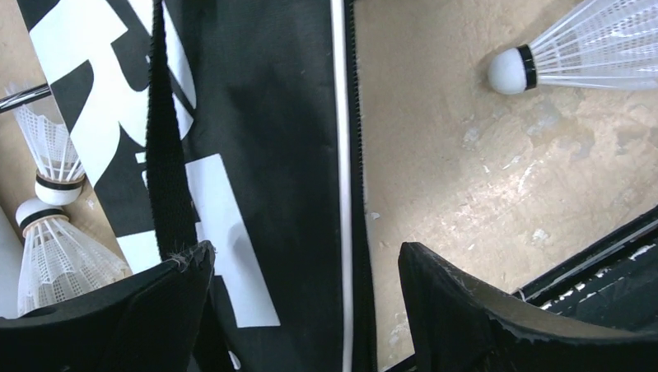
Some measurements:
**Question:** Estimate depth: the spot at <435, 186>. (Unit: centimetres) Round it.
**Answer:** It's 23 centimetres away.

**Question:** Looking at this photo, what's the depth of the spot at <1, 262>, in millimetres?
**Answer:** Around 235 millimetres.

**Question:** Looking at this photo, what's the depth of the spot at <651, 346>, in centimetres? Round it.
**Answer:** Depth: 4 centimetres.

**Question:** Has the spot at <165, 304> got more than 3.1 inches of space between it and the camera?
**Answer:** Yep.

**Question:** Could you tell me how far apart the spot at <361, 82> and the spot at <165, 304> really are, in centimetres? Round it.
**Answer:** 18 centimetres or so.

